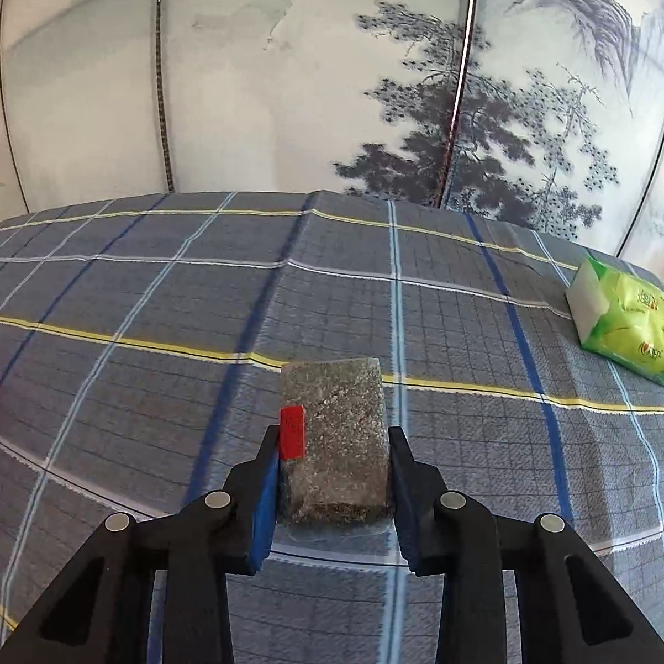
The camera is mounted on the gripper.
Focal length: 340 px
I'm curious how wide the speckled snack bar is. 3.4 centimeters.
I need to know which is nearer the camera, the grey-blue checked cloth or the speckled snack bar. The speckled snack bar.
